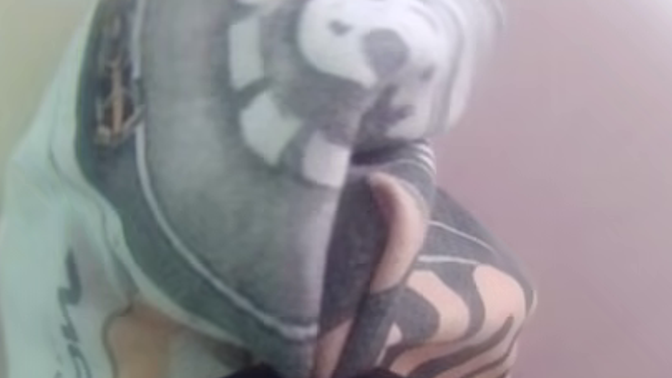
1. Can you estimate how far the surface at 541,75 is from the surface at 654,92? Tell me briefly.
~7.8 cm
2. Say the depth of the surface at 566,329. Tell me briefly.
Estimated at 27.3 cm.
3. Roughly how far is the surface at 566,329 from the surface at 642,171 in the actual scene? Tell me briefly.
10.7 cm or so.
